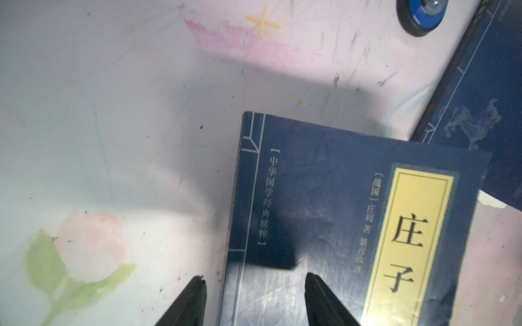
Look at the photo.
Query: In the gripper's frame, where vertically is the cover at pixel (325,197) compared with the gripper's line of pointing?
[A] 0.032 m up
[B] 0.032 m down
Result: A
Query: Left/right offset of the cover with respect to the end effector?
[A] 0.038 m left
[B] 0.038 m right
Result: B
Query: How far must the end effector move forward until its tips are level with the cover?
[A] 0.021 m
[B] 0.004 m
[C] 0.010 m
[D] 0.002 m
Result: A
